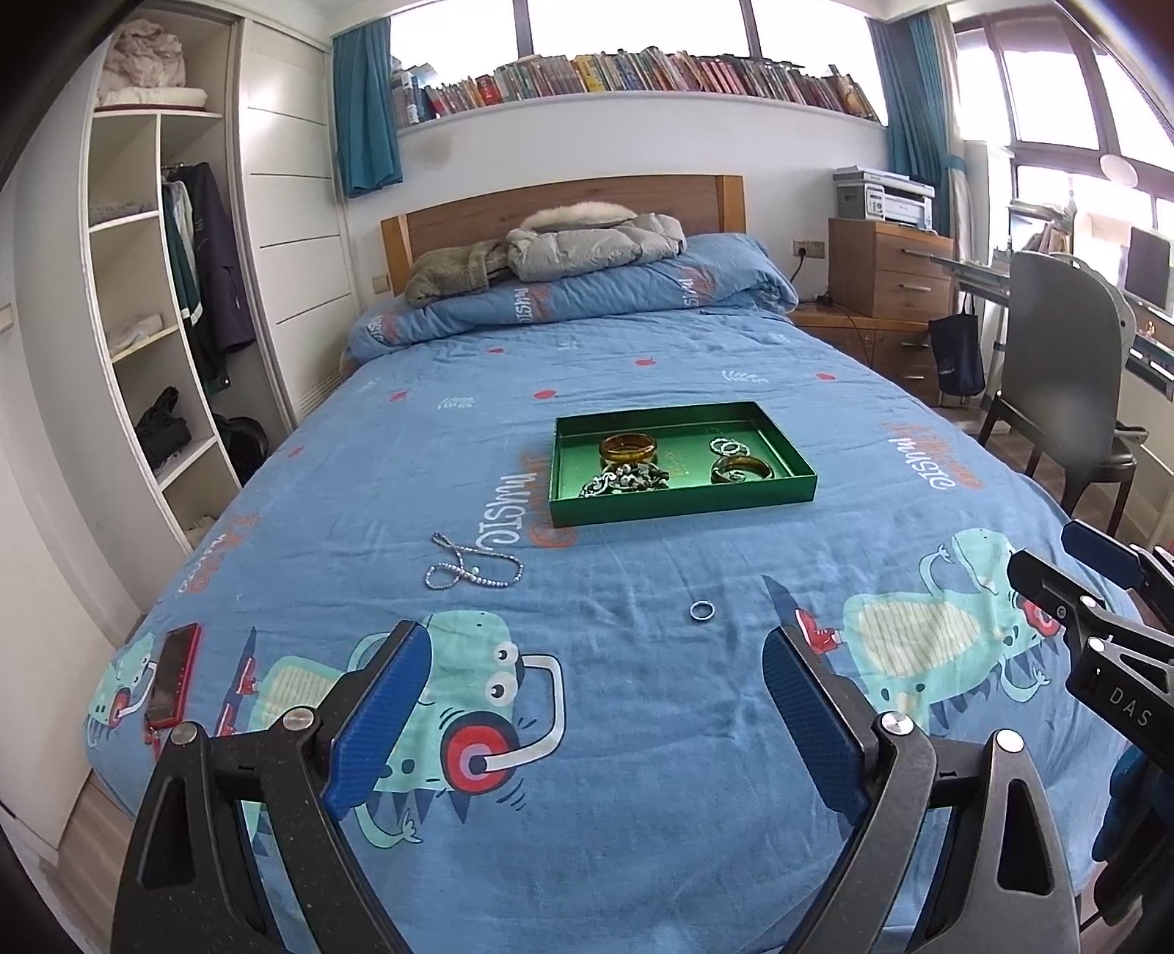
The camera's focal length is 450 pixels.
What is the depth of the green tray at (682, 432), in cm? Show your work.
Real size ≈ 31.3 cm
Edge pixels: (551, 473), (795, 448)
Size in the image = sqrt((795 - 551)^2 + (473 - 448)^2) = 245 px
Depth = focal length * real size / size in the image = 450 * 31.3 / 245 = 57.5 cm
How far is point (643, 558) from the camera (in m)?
0.429
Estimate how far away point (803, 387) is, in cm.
77.0
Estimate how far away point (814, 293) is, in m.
1.834
